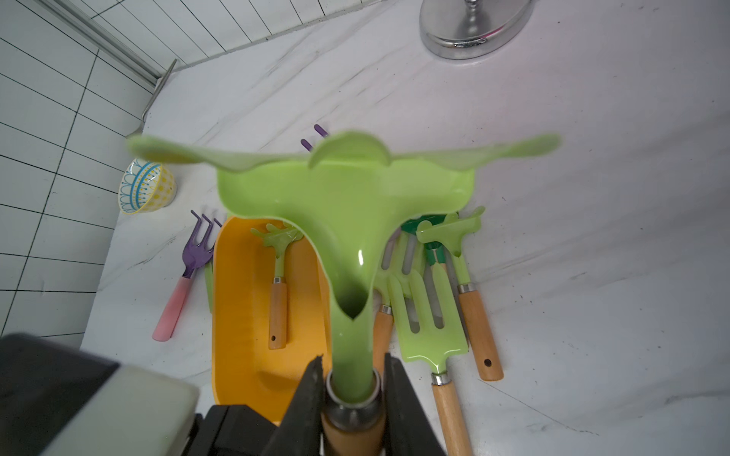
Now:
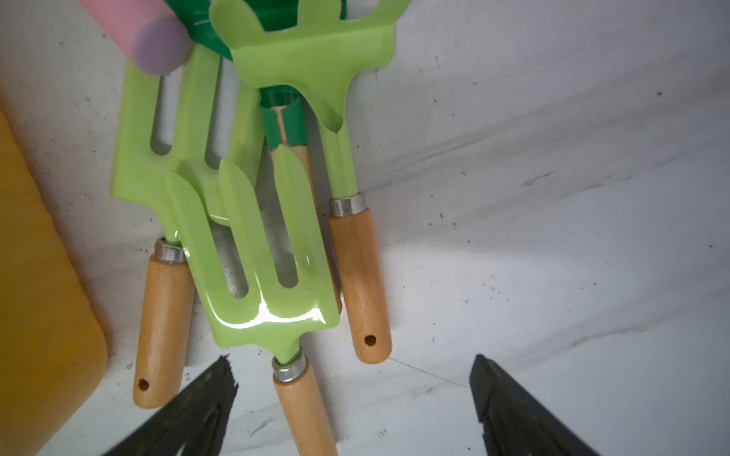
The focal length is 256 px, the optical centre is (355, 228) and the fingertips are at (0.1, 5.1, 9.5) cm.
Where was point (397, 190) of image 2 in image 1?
[493, 283]
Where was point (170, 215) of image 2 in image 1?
[387, 293]
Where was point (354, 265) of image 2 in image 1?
[472, 317]
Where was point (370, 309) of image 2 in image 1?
[485, 343]
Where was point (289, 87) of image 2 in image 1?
[437, 242]
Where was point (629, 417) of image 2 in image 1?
out of view
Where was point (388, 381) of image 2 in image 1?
[508, 414]
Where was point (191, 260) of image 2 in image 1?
[395, 312]
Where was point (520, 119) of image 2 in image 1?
[555, 246]
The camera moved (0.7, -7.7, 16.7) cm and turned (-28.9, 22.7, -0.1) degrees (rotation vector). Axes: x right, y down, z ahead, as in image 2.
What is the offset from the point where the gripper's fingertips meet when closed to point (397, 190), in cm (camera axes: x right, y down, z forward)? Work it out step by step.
In image 1: (493, 283)
Lens distortion: small, but non-square pixels can throw off triangulation
Estimated depth ≈ 14.0 cm
Right of the camera ≈ 2.3 cm
Down from the camera ≈ -1.9 cm
From the fingertips = (right, down, depth) - fingertips = (2.3, -1.9, 14.0) - (0.1, 5.1, 9.5) = (2.2, -7.0, 4.5) cm
Between the fingers? no
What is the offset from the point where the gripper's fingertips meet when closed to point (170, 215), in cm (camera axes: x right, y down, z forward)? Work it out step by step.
In image 1: (387, 293)
Lens distortion: small
With the camera's turn undone = (387, 293) rotated by (28.9, -22.7, 0.1) degrees = (281, 159)
Disparity in x = 281 - 170 = 111 px
Pixels from centre = 281 - 355 = -74 px
Depth = (focal length × move right - pixels from centre × move ahead) / disparity = (256 × 0.7 - (-74) × 16.7) / 111 = (179.2 - (-1235.8)) / 111 = 1415 / 111 = 12.7 cm
Right of the camera = (x - centre x) × depth / focal length = (170 - 355) × 12.7 / 256 = -9.2 cm
Down from the camera = (y - centre y) × depth / focal length = (215 - 228) × 12.7 / 256 = -0.6 cm
From the fingertips = (right, down, depth) - fingertips = (-9.2, -0.6, 12.7) - (0.1, 5.1, 9.5) = (-9.3, -5.7, 3.2) cm
Between the fingers? no
